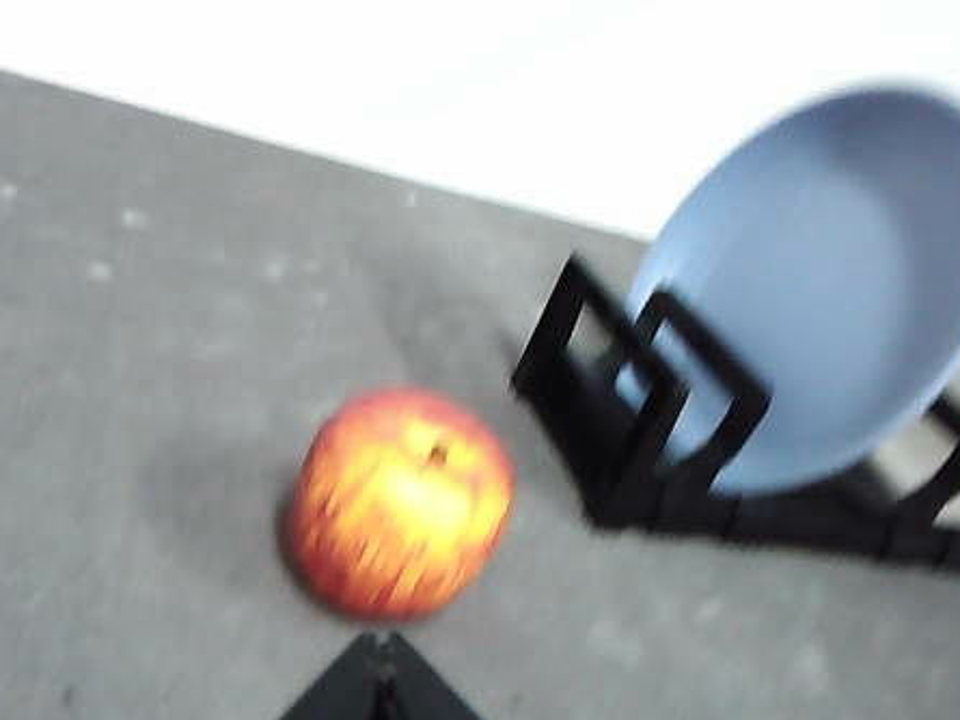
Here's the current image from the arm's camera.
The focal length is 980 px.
Which way, and how far, should the hand shift sideways to be centered on the blue plate at [838, 274] (cm)? Round it. Write numbers in words. -> Right by twenty-two centimetres.
Tell me how much farther the gripper must advance to line up with the blue plate at [838, 274]. In cm, please. Round it. Write numbers in words. -> Thirty-five centimetres.
Is 40 centimetres more than the distance from the fingertips to the black plate rack at [643, 412]? -> Yes.
